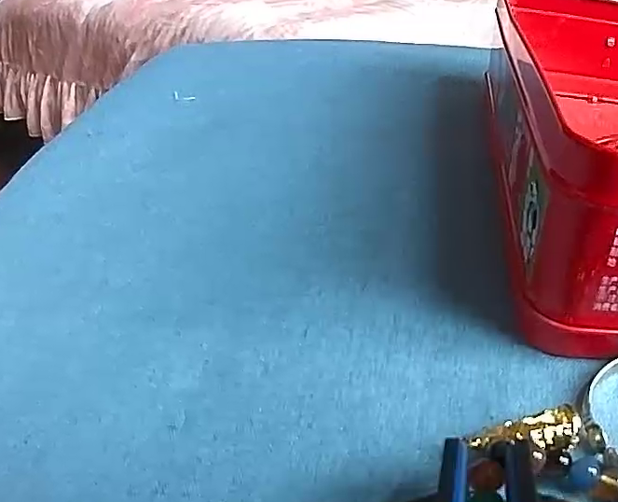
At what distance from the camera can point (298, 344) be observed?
0.17 m

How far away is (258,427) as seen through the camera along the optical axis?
0.478 feet

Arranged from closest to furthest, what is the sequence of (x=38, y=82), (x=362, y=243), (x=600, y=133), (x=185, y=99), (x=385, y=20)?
(x=362, y=243) → (x=600, y=133) → (x=185, y=99) → (x=385, y=20) → (x=38, y=82)

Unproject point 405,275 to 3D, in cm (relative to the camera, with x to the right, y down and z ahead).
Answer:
(3.2, 0.8, 18.9)

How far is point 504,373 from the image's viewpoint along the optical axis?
15.1cm

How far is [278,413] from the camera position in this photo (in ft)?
0.49

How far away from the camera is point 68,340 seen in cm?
18.0

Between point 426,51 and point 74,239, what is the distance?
282 millimetres

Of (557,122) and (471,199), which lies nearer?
(557,122)

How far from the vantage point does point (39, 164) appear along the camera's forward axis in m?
0.29

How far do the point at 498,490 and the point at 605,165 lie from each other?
78 mm

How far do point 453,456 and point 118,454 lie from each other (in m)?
0.09

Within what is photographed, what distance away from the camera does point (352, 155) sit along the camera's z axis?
26.1 cm

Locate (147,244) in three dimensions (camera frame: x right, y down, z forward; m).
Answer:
(-0.063, -0.004, 0.217)

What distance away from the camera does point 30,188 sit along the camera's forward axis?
27.0 cm

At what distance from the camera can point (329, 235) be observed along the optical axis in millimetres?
212

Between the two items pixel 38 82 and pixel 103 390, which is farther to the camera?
pixel 38 82

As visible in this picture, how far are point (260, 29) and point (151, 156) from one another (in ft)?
1.43

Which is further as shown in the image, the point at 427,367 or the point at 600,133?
the point at 600,133

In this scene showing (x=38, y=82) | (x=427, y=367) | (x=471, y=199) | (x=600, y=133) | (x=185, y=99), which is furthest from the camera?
(x=38, y=82)

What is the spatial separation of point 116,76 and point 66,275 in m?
0.75

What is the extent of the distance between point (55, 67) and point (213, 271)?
3.503 feet

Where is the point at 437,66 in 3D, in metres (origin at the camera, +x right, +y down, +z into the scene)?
(0.080, -0.125, 0.366)
